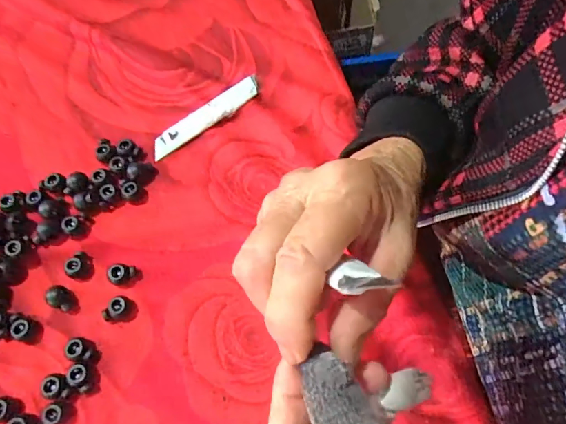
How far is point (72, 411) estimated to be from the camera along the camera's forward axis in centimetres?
26.4

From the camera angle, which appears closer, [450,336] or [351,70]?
[450,336]

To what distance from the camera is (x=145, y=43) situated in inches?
14.50

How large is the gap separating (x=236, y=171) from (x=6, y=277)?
0.181 metres

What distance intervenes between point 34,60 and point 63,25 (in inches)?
1.70

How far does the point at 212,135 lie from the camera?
0.334 metres

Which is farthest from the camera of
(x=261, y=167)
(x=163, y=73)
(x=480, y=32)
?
(x=163, y=73)

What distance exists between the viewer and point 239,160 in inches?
12.81

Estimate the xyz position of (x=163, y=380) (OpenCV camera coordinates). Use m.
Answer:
(-0.078, 0.110, 0.270)

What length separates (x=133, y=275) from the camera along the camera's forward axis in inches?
11.57

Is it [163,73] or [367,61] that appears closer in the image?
[163,73]

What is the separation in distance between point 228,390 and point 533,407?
6.79 inches

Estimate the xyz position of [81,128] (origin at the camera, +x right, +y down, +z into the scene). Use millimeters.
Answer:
(-170, -70, 347)

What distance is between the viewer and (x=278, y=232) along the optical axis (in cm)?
16.7

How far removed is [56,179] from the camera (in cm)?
31.4

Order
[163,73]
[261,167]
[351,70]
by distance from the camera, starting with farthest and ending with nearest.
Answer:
[351,70]
[163,73]
[261,167]

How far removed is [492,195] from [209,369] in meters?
0.202

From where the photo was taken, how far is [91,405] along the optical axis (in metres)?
0.266

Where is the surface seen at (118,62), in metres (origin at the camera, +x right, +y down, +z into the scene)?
(-0.145, -0.132, 0.365)

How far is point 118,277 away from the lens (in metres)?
0.291

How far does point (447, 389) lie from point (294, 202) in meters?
0.172

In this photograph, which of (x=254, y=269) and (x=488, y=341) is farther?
(x=488, y=341)
